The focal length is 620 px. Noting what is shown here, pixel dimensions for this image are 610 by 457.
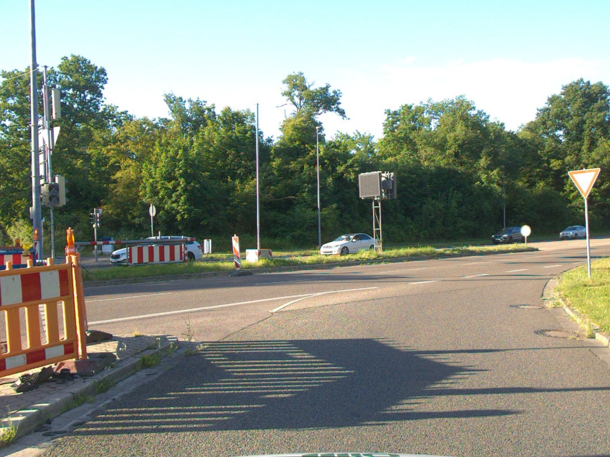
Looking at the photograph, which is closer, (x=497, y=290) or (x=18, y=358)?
(x=18, y=358)

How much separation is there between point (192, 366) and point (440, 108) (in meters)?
71.2

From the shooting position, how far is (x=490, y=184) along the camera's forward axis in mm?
70250

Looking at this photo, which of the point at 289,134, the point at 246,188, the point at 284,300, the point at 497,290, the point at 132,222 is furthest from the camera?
the point at 289,134

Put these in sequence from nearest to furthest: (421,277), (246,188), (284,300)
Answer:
(284,300), (421,277), (246,188)

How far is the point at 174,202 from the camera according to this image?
4959 cm

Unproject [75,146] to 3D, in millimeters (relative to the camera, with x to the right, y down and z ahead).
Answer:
(-25579, -8708, 69104)

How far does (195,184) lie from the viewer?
48.7 metres

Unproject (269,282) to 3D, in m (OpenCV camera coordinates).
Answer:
(-1.02, 1.49, 17.86)

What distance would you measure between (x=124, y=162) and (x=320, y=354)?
52.2m

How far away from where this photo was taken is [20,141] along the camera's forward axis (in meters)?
62.2

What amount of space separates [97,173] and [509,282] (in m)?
55.7

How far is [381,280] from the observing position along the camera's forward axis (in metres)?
18.0

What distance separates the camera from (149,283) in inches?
733

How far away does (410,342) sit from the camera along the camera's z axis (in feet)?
27.1

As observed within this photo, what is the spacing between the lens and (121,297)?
1462 cm

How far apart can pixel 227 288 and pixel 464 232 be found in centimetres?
5604

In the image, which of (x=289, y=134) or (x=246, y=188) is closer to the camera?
(x=246, y=188)

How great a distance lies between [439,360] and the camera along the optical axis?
7.11m

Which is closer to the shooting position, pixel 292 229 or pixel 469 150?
pixel 292 229

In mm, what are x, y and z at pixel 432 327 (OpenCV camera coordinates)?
(1972, 1468, 9505)

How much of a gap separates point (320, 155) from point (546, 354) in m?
54.2

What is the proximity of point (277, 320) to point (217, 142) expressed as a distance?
167 ft
